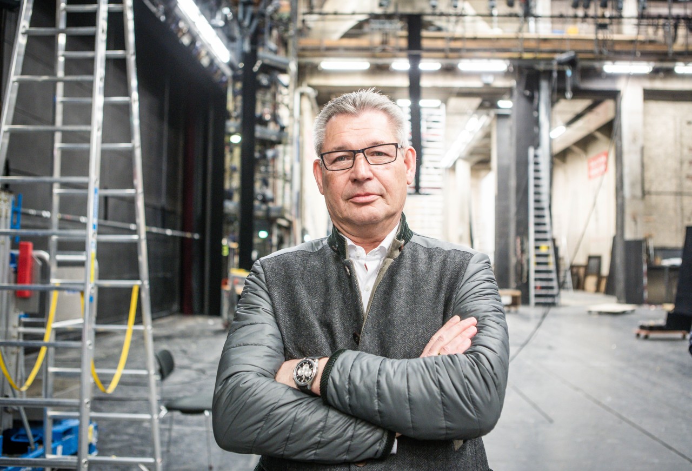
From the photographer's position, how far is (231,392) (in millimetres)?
1195

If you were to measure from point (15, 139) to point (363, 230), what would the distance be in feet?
19.4

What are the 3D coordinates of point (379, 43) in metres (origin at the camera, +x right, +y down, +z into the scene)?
(0.83, -4.79, 12.36)

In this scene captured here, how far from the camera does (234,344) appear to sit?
4.29 feet

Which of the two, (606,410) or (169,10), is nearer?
(606,410)

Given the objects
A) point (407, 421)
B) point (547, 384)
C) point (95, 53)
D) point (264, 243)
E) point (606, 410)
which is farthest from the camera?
point (264, 243)

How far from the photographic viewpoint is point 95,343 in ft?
24.1

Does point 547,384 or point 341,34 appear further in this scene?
point 341,34

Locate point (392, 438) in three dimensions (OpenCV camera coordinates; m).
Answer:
(0.11, 0.46, 1.12)

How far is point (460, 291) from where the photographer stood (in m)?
1.32

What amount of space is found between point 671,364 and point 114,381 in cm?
633

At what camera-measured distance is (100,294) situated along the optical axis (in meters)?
7.66

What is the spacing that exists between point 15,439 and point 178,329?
20.3 feet

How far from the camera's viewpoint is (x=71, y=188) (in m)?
7.06

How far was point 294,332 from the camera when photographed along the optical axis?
1319 millimetres

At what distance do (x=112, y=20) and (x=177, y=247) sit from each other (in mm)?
4815

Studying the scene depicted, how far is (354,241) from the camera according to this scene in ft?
4.72

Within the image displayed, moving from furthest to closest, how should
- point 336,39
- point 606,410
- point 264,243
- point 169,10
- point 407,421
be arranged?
point 336,39
point 264,243
point 169,10
point 606,410
point 407,421

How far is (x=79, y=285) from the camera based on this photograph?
2.15 metres

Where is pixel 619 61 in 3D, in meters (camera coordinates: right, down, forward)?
(6.81, -4.32, 12.33)

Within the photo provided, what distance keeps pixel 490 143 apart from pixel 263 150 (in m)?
11.6

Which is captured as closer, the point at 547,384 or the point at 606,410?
the point at 606,410

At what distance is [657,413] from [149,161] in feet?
28.9
